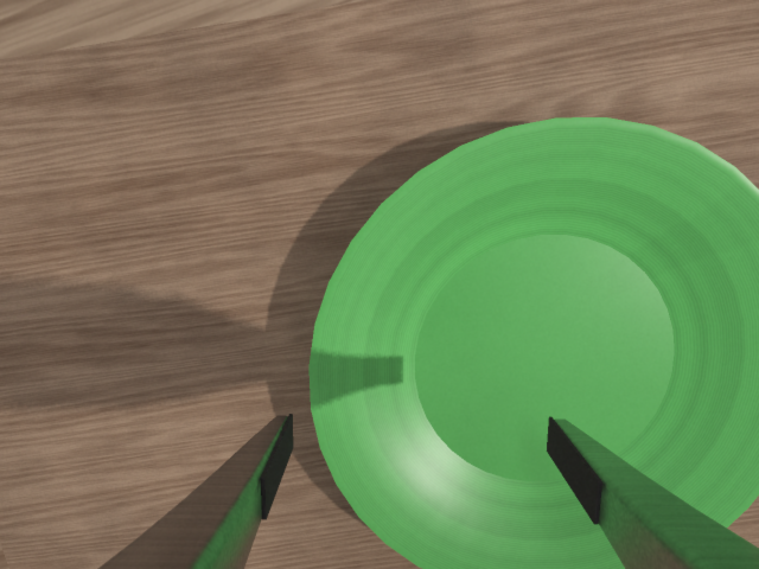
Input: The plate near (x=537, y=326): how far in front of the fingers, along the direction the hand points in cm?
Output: 5.1 centimetres
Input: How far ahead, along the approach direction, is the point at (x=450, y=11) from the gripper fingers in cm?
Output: 5.1 centimetres
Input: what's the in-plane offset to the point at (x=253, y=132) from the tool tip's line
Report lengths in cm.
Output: left by 6.0 centimetres and up by 9.4 centimetres
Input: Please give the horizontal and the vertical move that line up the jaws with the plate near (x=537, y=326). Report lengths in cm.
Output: right by 5.1 centimetres and up by 1.9 centimetres
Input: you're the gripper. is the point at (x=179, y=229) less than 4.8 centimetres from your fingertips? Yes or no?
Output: no
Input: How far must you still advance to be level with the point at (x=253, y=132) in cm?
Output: 5.0 centimetres
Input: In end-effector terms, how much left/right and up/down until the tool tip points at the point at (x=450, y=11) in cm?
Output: right by 1.2 centimetres and up by 13.6 centimetres
